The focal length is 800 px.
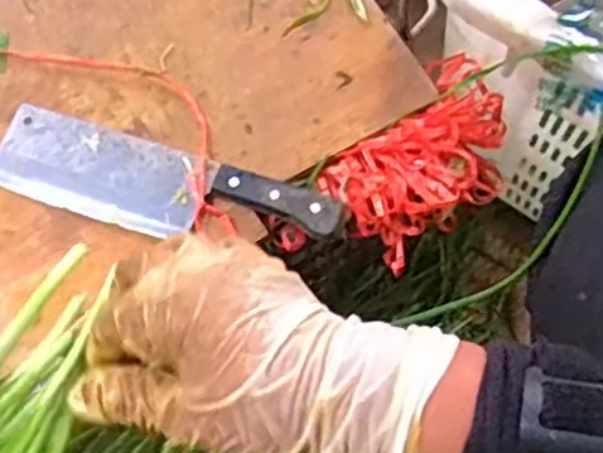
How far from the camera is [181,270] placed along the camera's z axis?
32.9cm

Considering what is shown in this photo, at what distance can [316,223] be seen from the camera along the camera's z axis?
0.572 m

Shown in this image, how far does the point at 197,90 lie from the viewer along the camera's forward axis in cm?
63.5

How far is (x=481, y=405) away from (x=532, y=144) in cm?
46.8

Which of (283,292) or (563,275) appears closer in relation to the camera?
(283,292)

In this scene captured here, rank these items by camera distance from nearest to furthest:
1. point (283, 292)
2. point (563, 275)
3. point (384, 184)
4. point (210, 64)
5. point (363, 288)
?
point (283, 292)
point (563, 275)
point (384, 184)
point (210, 64)
point (363, 288)

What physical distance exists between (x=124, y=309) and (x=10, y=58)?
0.408 m

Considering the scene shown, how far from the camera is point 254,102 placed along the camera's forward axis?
0.626 m

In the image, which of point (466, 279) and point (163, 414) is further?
point (466, 279)

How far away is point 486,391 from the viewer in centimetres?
29.1

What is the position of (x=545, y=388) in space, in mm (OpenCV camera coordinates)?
(87, 57, 286)

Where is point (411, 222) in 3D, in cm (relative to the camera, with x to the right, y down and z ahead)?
(8.2, -0.3, 59.9)

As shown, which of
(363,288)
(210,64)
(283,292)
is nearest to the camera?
(283,292)

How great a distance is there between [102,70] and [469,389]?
44.8cm

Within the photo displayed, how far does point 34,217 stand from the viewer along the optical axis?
604mm

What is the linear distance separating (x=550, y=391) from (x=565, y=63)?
13.09 inches

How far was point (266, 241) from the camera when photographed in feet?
1.965

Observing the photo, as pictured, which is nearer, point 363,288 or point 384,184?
point 384,184

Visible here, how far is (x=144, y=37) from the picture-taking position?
0.651 meters

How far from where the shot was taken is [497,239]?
0.876m

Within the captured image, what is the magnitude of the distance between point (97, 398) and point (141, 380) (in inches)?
0.85

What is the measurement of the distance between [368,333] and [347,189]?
0.277m

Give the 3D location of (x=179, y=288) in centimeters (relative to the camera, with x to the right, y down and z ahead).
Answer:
(-4.9, 2.5, 31.8)
